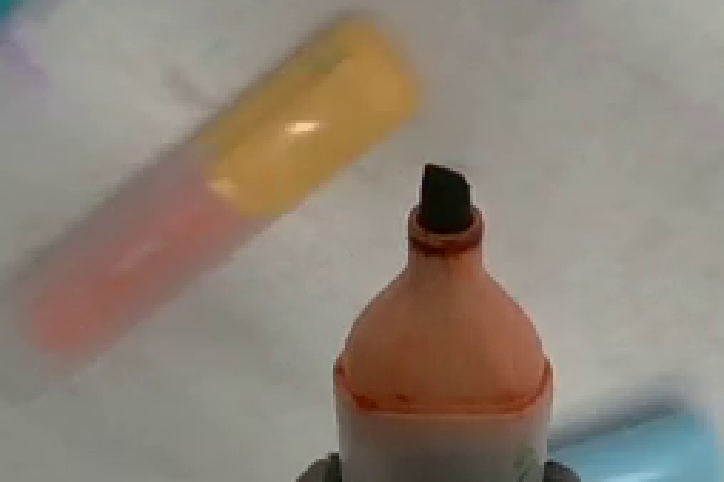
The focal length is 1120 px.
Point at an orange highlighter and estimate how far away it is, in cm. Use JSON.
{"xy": [349, 89], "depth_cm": 22.4}
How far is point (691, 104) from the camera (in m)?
0.245
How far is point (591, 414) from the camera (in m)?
0.278
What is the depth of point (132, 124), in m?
0.240
